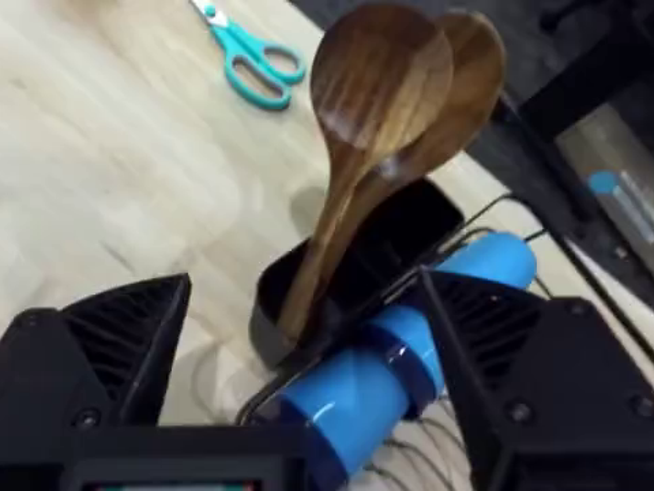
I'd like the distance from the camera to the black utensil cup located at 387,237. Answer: 0.415 m
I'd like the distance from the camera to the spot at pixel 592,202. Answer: 1.723 m
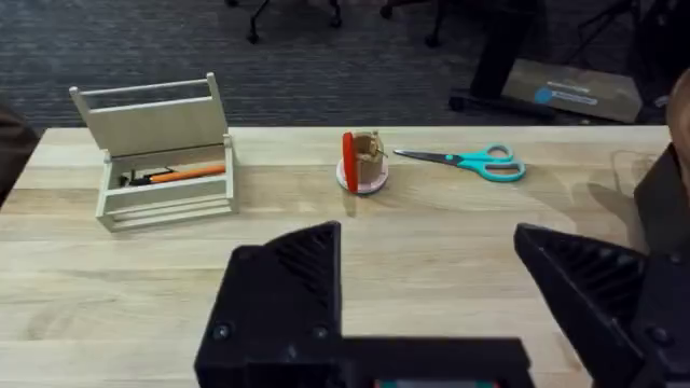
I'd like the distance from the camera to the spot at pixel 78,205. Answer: 0.594 m
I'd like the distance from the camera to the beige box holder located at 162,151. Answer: 0.603 m
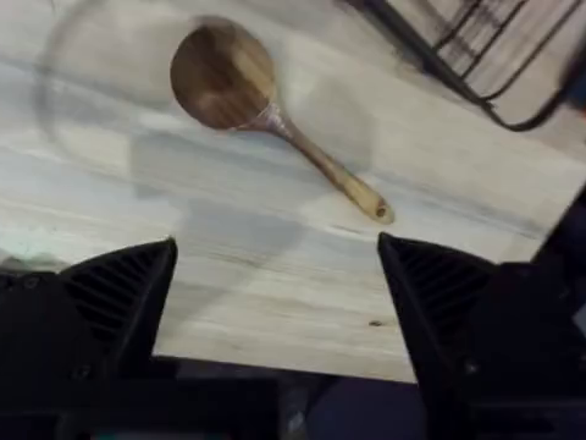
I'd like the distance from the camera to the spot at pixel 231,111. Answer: 0.322 m
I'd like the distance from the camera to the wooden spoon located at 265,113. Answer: 0.333 m
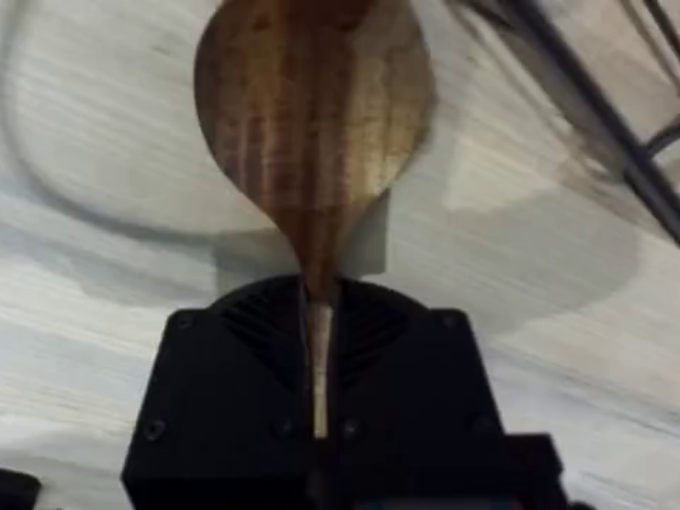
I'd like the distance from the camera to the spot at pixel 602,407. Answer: 0.281 m
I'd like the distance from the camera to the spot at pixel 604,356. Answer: 0.258 m
